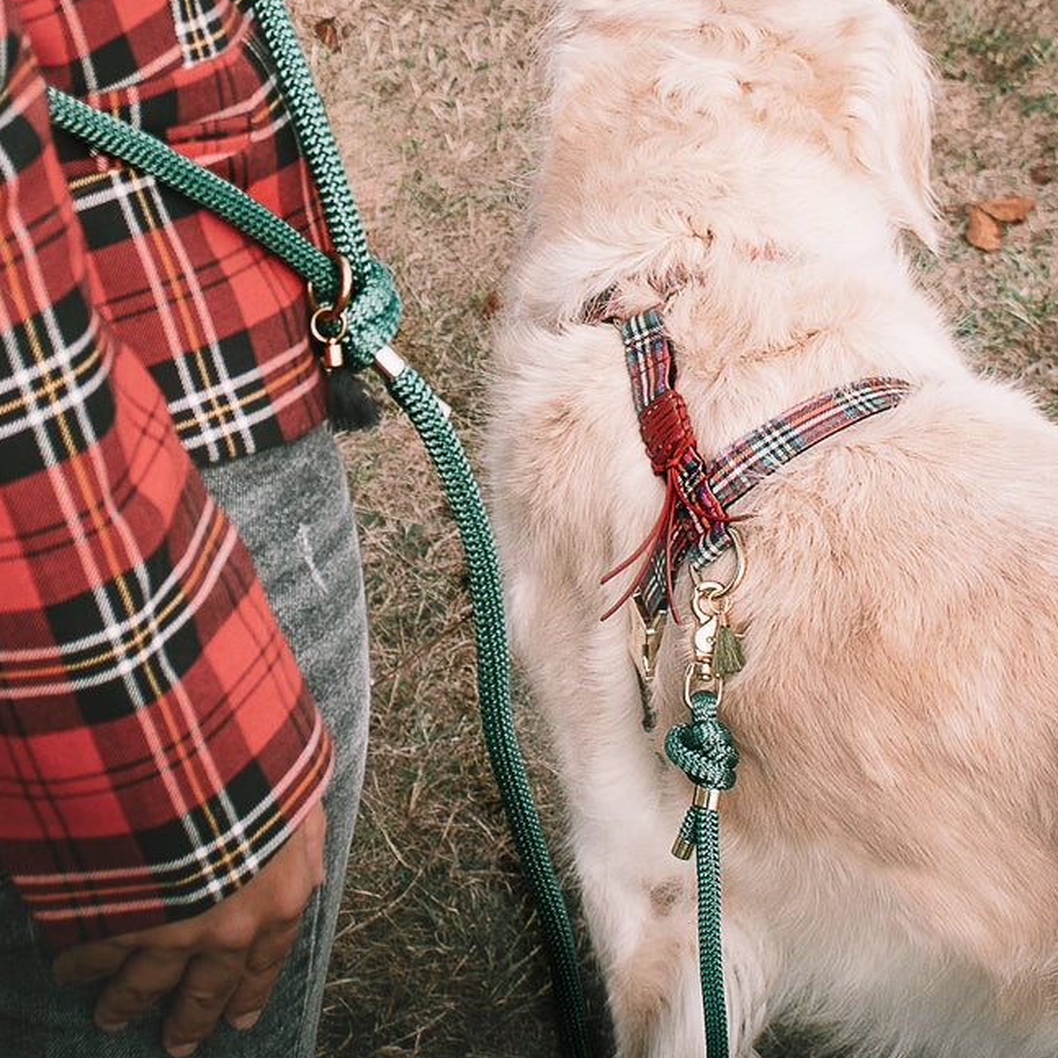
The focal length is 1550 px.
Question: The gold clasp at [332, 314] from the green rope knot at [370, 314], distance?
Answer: 0.8 inches.

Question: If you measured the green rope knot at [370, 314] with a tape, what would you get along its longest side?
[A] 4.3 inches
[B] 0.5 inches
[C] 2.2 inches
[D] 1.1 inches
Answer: C

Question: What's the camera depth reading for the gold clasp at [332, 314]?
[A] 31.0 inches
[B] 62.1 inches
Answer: A

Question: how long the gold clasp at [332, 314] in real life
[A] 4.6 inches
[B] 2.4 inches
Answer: B

